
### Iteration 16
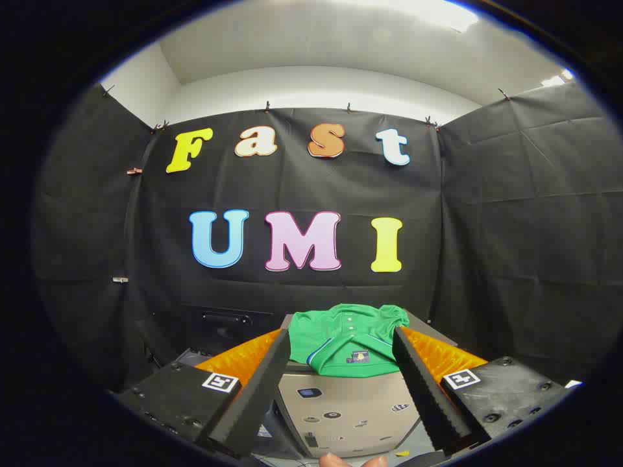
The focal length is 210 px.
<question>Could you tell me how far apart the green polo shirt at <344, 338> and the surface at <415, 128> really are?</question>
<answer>131.1 centimetres</answer>
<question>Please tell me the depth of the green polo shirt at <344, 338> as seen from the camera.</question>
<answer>35.3 centimetres</answer>

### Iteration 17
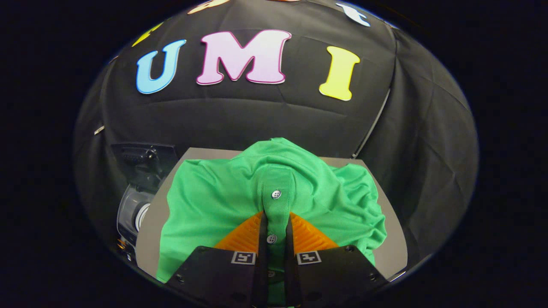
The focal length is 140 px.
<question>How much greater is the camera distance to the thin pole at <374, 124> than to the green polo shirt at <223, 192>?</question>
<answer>45.0 centimetres</answer>
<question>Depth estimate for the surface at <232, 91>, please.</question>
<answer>47.4 centimetres</answer>

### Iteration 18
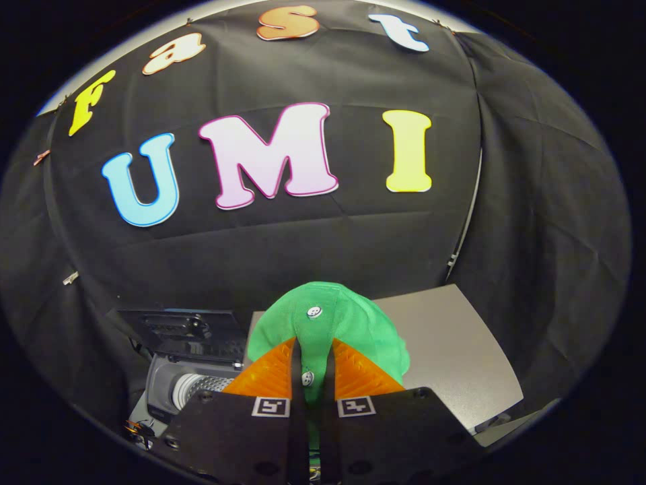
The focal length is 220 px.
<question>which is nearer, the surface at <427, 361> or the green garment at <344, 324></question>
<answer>The green garment at <344, 324></answer>
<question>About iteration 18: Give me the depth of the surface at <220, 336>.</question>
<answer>40.0 centimetres</answer>
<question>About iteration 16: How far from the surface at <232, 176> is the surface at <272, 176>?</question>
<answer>22.5 centimetres</answer>
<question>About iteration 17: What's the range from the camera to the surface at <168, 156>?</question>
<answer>26.7 centimetres</answer>
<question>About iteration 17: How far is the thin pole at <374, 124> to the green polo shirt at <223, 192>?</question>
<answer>78.1 centimetres</answer>
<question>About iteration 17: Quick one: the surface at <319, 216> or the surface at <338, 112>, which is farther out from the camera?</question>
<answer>The surface at <338, 112></answer>
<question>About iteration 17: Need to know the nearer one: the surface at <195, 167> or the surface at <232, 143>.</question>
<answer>The surface at <195, 167></answer>
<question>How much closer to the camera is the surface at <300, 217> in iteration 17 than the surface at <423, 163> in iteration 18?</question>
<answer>46.0 centimetres</answer>
